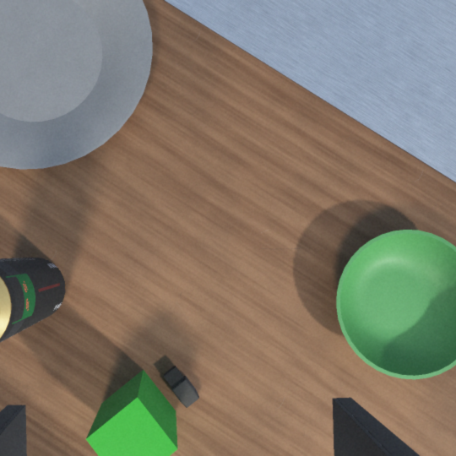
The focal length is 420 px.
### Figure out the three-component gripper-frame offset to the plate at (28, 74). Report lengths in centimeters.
You'd move 13.0 centimetres left, 20.6 centimetres up and 22.2 centimetres forward.

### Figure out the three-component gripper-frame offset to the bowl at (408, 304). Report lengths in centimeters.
You'd move 19.8 centimetres right, 0.6 centimetres up and 21.7 centimetres forward.

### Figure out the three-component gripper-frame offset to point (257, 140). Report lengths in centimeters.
You'd move 7.1 centimetres right, 14.9 centimetres up and 22.6 centimetres forward.

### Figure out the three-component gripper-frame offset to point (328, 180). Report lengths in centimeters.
You'd move 13.3 centimetres right, 11.4 centimetres up and 22.5 centimetres forward.

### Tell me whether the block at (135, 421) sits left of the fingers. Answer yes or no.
Yes

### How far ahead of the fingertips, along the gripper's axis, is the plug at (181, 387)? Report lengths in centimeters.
20.4 centimetres.

